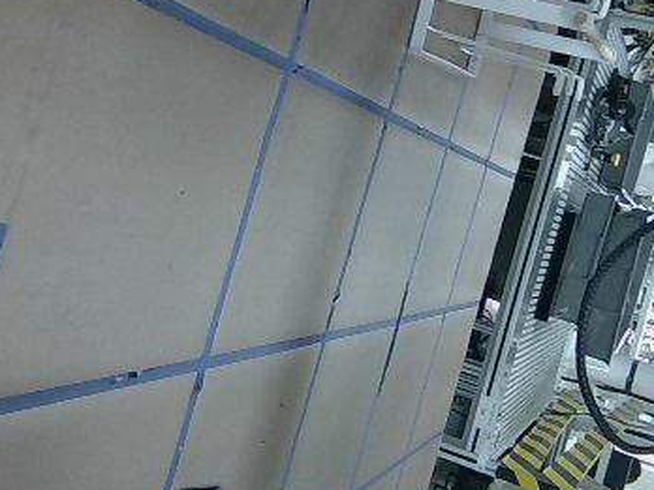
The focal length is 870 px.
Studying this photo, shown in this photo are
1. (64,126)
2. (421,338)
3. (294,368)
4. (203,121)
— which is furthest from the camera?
(421,338)

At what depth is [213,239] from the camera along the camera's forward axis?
65.0 cm

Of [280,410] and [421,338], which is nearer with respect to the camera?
[280,410]

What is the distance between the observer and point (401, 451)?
1347 mm

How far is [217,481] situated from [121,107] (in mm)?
390

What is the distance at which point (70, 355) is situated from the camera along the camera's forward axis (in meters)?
0.540

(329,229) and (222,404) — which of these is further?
(329,229)

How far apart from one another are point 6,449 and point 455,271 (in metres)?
0.910

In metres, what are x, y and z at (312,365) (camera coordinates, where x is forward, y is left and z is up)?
(0.905, 0.013, -0.122)

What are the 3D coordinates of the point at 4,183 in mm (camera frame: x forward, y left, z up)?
(449, 158, 31)

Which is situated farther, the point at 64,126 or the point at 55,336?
the point at 55,336

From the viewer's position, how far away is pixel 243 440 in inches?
31.65

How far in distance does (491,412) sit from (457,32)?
1.282 metres

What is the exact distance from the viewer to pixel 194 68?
1.845ft

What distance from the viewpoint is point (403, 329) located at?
117.2cm

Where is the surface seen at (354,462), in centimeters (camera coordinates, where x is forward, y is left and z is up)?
(113.5, -3.6, -27.7)

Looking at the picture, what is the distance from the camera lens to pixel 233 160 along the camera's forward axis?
64.3 centimetres

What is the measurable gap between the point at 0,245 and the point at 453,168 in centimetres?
79.1

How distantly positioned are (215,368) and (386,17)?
36.0cm

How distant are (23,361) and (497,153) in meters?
0.989

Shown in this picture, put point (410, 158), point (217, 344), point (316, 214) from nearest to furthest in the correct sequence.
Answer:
point (217, 344), point (316, 214), point (410, 158)

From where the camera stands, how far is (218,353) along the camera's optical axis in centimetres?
71.3

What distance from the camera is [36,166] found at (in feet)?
1.529
